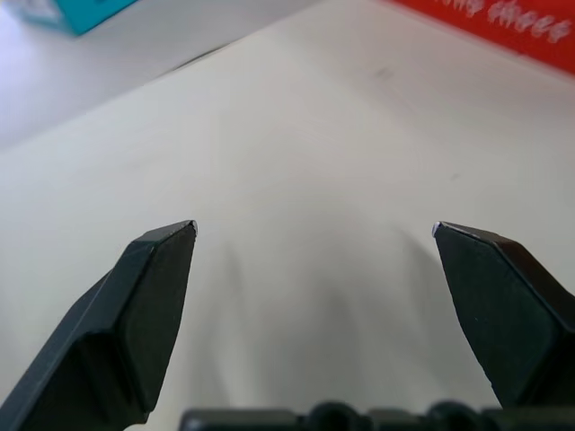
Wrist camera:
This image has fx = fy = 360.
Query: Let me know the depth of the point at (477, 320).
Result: 8.0 centimeters
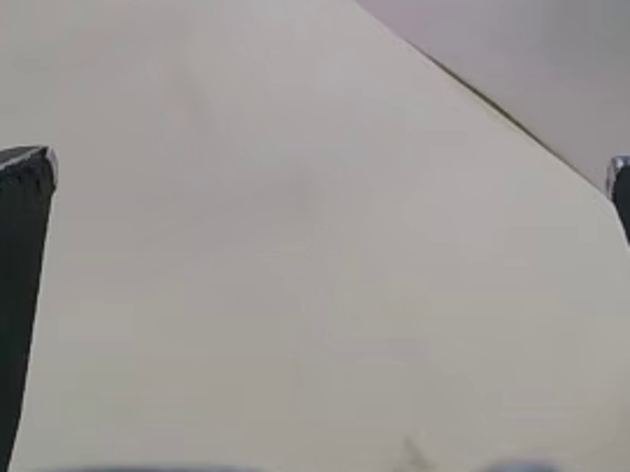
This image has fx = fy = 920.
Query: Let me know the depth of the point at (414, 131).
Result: 30.0 centimeters
